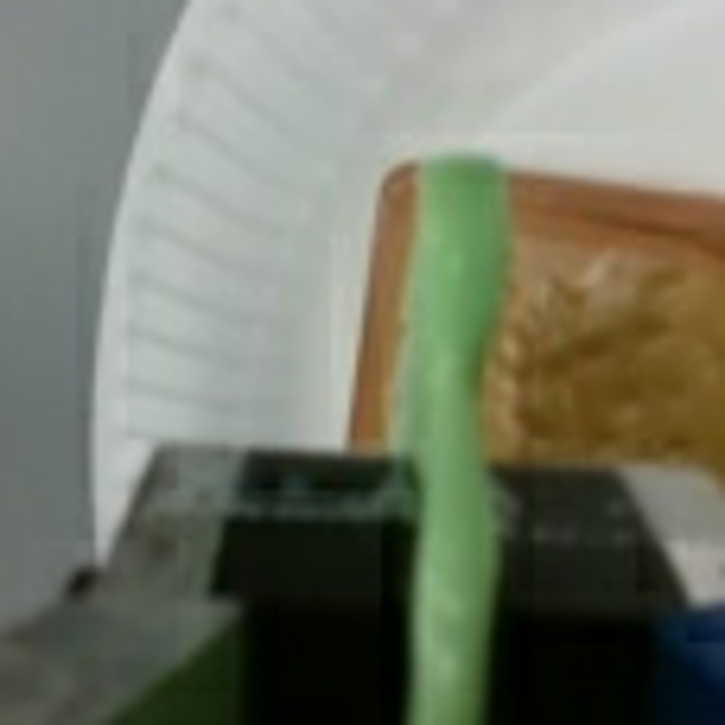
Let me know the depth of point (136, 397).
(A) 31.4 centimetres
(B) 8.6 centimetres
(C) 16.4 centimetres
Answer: C
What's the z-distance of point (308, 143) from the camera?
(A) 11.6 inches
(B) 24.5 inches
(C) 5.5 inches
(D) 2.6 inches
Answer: C
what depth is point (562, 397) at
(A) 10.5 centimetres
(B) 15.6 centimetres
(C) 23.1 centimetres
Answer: A
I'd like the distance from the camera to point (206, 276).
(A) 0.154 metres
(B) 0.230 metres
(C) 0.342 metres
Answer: A
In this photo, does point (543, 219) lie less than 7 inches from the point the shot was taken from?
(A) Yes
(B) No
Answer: A
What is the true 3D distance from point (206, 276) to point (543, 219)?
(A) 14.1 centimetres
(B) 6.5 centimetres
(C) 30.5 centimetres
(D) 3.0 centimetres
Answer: B
